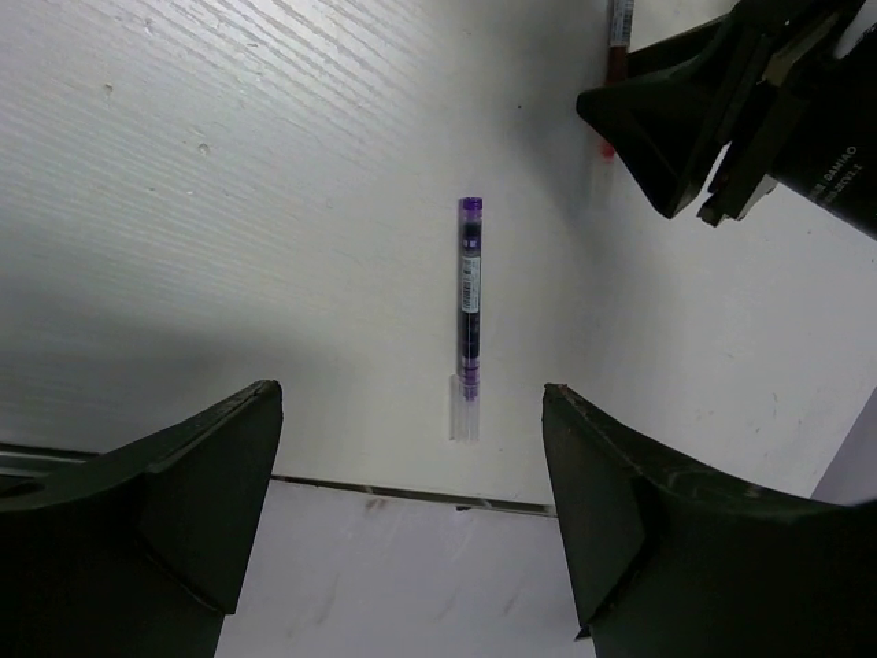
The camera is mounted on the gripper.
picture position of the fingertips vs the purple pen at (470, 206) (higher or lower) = lower
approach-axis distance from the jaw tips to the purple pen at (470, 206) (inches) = 5
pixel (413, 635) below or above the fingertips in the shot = below
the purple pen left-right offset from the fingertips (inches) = right by 1
